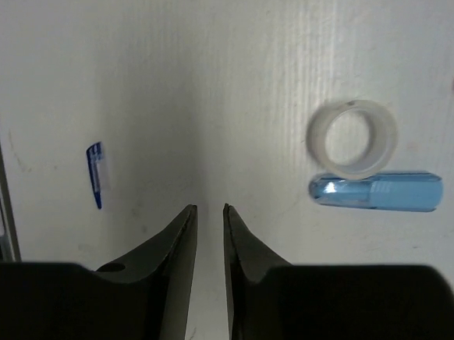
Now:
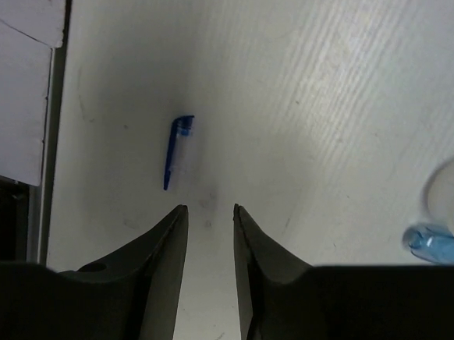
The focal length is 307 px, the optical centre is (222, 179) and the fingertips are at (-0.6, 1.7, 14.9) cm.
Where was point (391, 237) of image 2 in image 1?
[299, 194]
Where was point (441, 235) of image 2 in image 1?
[334, 179]
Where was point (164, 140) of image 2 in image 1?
[86, 169]
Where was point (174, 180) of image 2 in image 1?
[104, 199]
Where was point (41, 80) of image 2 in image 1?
out of view
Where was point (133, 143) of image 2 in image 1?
[64, 179]
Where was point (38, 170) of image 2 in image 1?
[0, 222]
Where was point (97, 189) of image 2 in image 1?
[50, 224]
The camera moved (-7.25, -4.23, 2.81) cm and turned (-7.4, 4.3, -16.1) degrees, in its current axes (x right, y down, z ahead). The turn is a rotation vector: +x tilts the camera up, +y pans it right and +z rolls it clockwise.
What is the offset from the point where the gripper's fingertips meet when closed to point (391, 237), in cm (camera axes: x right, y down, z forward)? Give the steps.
Same point in image 1: (299, 194)
Lens distortion: small
Without the rotation = (299, 194) rotated by (7.4, -4.3, 16.1) degrees = (274, 172)
Disparity in x = 274 - 391 = -117 px
Pixels from centre = 274 - 222 = 52 px
Depth = (focal length * move right - pixels from centre * move ahead) / disparity = (307 * (-7.25) - 52 * 2.81) / (-117) = (-2225.75 - 146.12) / (-117) = -2371.87 / (-117) = 20.3 cm
Right of the camera = (x - centre x) * depth / focal length = (391 - 222) * 20.3 / 307 = 11.2 cm
Down from the camera = (y - centre y) * depth / focal length = (237 - 179) * 20.3 / 307 = 3.8 cm
From the fingertips = (right, down, depth) - fingertips = (11.2, 3.8, 20.3) - (-0.6, 1.7, 14.9) = (11.8, 2.1, 5.4) cm
Is that point where the fingertips would close? no
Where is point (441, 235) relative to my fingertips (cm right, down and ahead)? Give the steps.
Same point in image 1: (334, 179)
Lens distortion: small
Without the rotation = (334, 179) rotated by (7.4, -4.3, 16.1) degrees = (310, 167)
Disparity in x = 310 - 441 = -131 px
Pixels from centre = 310 - 222 = 88 px
Depth = (focal length * move right - pixels from centre * move ahead) / disparity = (307 * (-7.25) - 88 * 2.81) / (-131) = (-2225.75 - 247.28) / (-131) = -2473.03 / (-131) = 18.9 cm
Right of the camera ~ 13.7 cm
Down from the camera ~ 3.5 cm
From the fingertips = (right, down, depth) - fingertips = (13.7, 3.5, 18.9) - (-0.6, 1.7, 14.9) = (14.3, 1.8, 4.0) cm
Is that point where the fingertips would close? no
